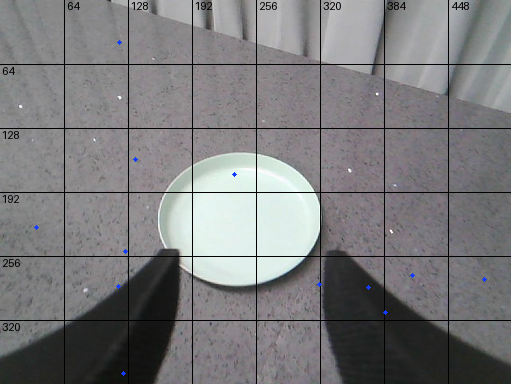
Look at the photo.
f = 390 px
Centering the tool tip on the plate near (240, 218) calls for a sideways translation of 0.013 metres left.
